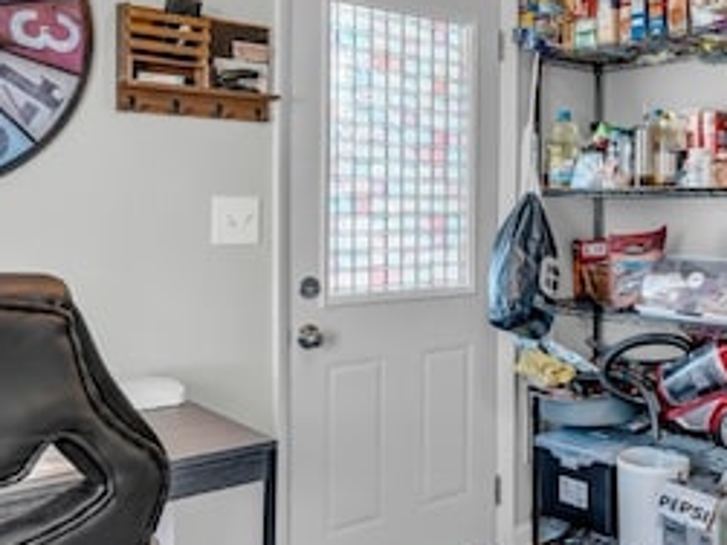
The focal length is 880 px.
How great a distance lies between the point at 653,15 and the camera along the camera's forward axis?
8.68 feet

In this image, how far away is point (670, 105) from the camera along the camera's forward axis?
3.01 meters

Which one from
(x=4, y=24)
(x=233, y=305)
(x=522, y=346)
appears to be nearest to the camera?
(x=4, y=24)

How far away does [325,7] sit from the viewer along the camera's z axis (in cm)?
261

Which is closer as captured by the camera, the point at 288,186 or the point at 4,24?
the point at 4,24

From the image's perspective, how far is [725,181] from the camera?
8.37 ft

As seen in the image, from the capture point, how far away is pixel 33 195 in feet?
7.28

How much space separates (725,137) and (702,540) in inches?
48.9

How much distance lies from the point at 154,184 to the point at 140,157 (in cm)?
8

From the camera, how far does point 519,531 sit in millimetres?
3196

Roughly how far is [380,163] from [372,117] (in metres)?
0.15

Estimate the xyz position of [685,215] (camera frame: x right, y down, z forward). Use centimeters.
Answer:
(113, -20, 296)

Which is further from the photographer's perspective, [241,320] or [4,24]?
[241,320]

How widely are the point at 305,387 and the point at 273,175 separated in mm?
630

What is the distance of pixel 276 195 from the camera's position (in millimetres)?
2576

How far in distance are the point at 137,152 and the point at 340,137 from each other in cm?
60

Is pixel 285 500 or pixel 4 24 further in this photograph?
pixel 285 500

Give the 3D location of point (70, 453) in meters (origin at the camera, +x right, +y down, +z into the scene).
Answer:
(-0.33, 0.20, 1.14)

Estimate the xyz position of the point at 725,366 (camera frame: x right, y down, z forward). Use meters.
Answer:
(1.11, 0.29, 2.61)

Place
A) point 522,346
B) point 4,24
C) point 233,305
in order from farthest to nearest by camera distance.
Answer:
1. point 522,346
2. point 233,305
3. point 4,24

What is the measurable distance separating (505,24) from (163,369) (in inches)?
62.1

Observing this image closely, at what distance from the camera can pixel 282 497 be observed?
2692mm

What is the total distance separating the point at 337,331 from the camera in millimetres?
2759
